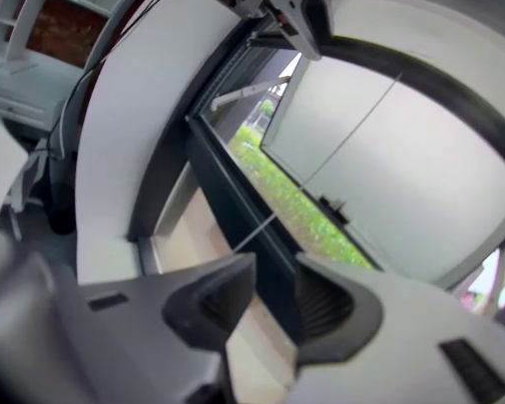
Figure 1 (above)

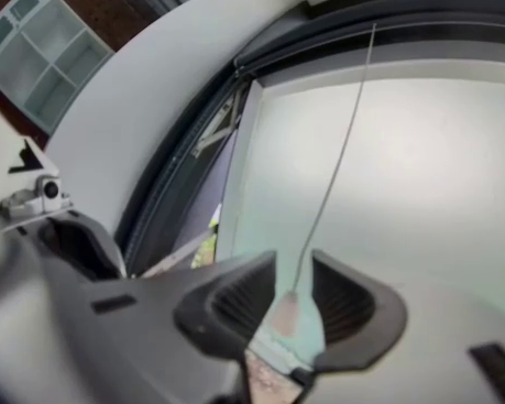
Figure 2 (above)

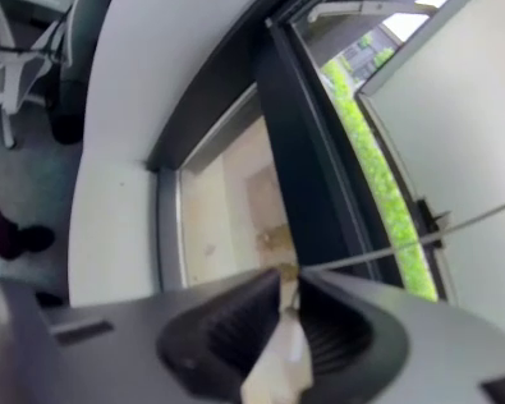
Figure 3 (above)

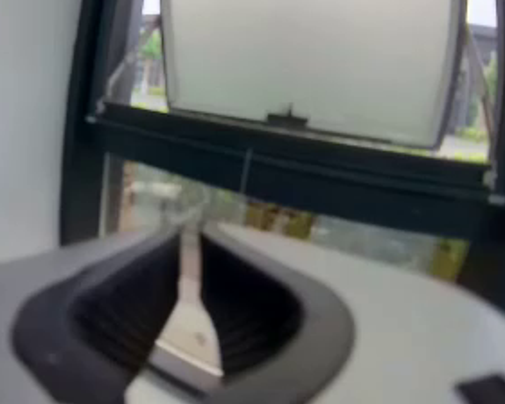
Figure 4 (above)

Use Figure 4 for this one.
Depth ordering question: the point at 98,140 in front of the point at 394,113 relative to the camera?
Yes.

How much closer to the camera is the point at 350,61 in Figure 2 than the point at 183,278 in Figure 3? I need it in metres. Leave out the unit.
0.44

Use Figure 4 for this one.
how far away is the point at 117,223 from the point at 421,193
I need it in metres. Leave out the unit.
0.84

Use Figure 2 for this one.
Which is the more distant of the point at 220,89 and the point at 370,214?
point at 220,89

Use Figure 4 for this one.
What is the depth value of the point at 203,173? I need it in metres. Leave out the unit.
0.52

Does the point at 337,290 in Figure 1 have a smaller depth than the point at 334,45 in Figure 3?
Yes.

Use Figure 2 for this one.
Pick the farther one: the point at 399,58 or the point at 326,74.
point at 326,74

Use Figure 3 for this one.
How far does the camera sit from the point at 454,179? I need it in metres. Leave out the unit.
0.27

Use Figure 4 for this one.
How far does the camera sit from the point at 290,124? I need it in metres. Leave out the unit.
0.74

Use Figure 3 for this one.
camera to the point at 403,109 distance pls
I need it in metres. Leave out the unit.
0.35

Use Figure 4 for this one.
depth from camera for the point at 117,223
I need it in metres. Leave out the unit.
0.87

